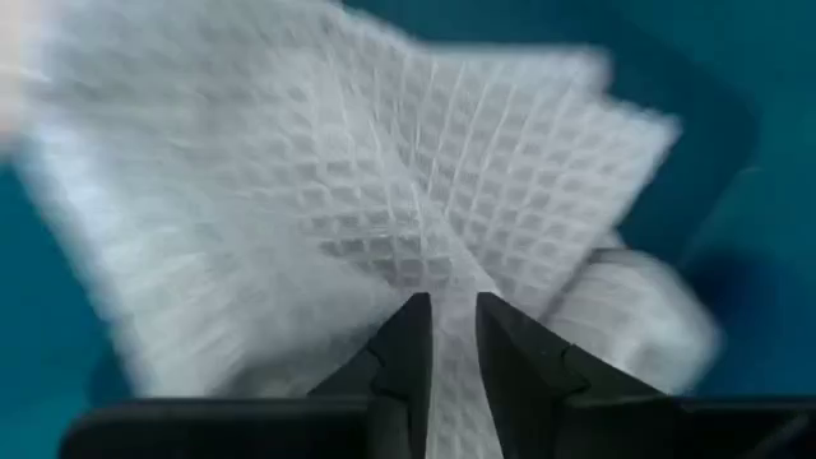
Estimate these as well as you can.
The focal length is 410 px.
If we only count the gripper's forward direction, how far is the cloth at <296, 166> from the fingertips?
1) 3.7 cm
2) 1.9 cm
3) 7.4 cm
2
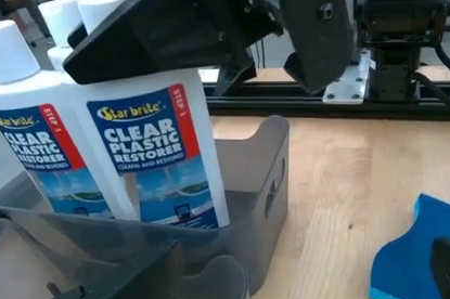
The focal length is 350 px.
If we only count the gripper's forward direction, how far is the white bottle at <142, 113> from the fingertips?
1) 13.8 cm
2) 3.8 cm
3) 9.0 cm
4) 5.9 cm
3
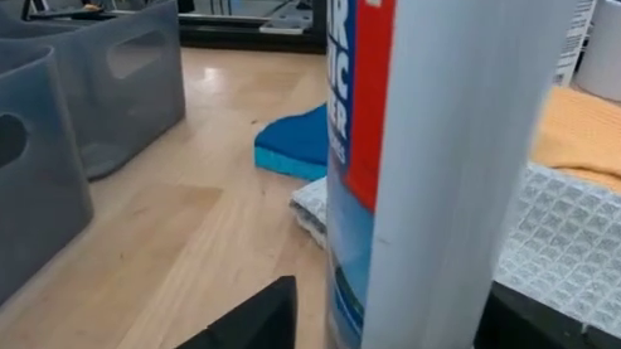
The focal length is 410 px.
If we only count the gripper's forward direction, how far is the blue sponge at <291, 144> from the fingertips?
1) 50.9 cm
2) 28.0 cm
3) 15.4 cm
3
